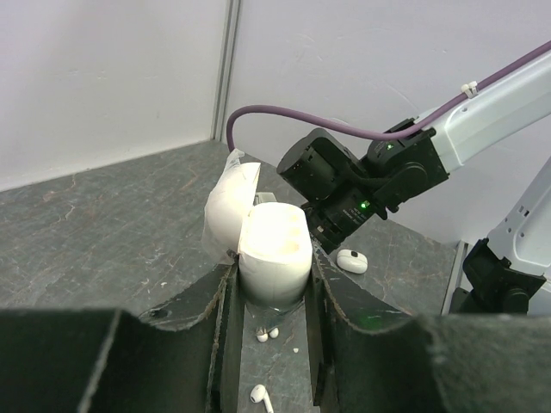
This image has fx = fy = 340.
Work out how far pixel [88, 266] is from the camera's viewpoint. 468 mm.
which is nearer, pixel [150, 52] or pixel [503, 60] Pixel [503, 60].
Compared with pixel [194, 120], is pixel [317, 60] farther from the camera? Nope.
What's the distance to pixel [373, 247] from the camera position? 673 mm.
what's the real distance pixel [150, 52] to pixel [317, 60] 382 mm.
